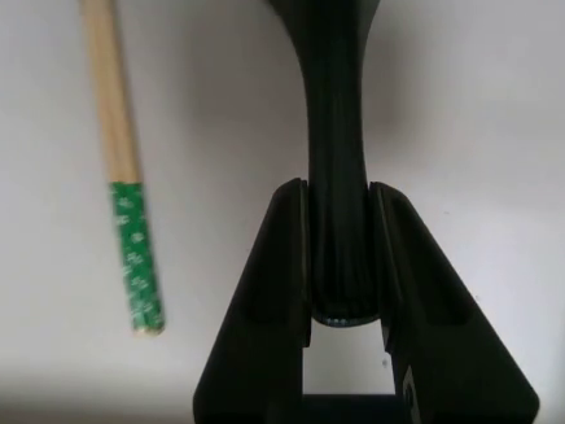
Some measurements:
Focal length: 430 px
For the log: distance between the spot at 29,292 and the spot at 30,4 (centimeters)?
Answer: 13.4 cm.
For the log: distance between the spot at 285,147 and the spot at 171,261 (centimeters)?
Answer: 7.9 cm.
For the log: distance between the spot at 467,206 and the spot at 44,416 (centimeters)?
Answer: 24.7 cm.
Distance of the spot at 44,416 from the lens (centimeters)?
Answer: 23.5 cm.
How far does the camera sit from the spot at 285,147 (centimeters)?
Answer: 19.2 cm.
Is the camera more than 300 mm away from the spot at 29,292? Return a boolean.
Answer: False
